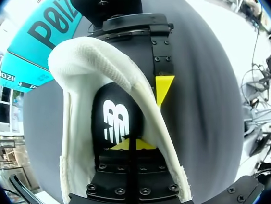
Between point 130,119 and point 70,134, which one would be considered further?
point 130,119

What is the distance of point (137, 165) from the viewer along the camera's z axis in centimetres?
6.9

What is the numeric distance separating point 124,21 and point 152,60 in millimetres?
77

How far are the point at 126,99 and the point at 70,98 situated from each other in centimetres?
5.9

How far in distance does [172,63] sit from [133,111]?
67 mm

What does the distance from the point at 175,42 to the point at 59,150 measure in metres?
0.325

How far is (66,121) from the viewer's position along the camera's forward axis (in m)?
0.068

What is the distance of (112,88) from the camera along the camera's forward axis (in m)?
0.108

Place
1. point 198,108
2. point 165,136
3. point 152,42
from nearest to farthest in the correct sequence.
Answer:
point 165,136 → point 152,42 → point 198,108

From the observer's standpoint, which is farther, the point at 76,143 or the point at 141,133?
the point at 141,133

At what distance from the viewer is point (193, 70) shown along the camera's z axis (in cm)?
13.5

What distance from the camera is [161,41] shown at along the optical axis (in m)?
0.095

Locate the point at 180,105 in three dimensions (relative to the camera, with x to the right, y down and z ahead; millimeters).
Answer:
(62, 4, 133)

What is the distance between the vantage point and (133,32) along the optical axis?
0.105 m

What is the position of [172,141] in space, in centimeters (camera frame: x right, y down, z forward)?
(5.1, 5.4, 12.7)

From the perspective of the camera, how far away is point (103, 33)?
10.3cm

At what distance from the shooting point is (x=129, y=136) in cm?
11.4

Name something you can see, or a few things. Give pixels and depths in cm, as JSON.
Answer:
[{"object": "black insole", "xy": [116, 119], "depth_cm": 11.3}]
